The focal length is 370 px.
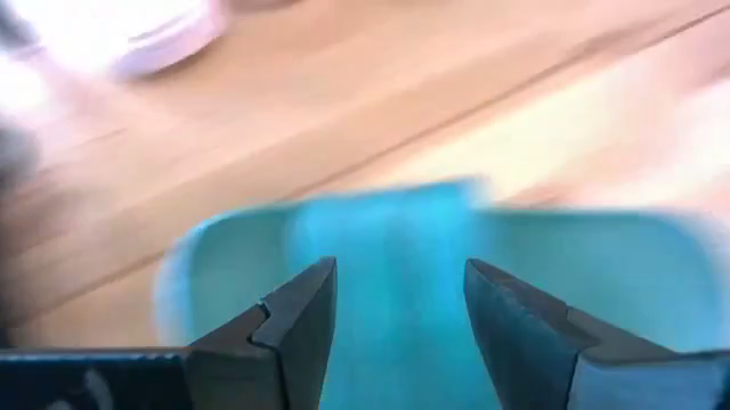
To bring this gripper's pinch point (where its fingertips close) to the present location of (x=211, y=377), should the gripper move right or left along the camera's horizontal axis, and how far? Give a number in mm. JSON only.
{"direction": "left", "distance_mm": 26}

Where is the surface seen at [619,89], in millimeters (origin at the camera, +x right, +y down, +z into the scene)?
(152, -72, 221)

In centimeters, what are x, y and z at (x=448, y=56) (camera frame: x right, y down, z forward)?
(4.7, -8.9, 21.4)

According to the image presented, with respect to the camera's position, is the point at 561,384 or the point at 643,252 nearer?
the point at 561,384

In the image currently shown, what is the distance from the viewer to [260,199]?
184mm

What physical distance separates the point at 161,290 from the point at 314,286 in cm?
12.2

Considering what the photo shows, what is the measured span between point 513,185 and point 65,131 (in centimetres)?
23.1

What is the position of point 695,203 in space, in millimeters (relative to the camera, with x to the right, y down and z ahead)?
(188, -3, 210)

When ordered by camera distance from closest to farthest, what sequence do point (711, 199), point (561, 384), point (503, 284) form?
point (561, 384) < point (503, 284) < point (711, 199)

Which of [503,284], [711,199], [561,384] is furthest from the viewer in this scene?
[711,199]

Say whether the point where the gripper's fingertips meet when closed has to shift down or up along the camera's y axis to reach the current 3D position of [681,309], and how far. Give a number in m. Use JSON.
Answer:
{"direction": "down", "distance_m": 0.032}

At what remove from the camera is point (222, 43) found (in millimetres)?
200

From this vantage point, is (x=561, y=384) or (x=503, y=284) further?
(x=503, y=284)

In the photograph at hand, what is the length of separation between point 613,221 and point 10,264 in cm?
29.6

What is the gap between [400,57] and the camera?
0.688 feet

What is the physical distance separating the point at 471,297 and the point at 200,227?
0.14 meters

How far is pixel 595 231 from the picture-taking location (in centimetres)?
19.2

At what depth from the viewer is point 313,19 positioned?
0.21 meters

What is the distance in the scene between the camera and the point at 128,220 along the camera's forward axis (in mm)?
175

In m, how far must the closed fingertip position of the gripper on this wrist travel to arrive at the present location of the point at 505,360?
0.04

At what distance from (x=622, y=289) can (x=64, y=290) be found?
10.55 inches

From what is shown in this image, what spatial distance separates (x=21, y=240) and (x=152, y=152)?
6.9cm

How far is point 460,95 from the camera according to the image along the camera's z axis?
0.21 meters

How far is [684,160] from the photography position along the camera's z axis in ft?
0.71

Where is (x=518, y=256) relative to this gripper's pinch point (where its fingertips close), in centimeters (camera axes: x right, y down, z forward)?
(6.5, 0.5, 7.5)

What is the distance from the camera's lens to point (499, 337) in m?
0.08

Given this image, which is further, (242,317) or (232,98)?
(232,98)
